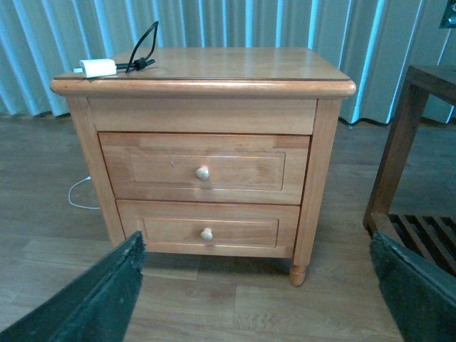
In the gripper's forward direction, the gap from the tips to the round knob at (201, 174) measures 0.371 metres.
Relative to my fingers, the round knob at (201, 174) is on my left.
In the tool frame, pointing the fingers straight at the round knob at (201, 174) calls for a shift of 0.057 metres left and 0.188 metres down.
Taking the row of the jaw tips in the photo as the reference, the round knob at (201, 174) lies above it.
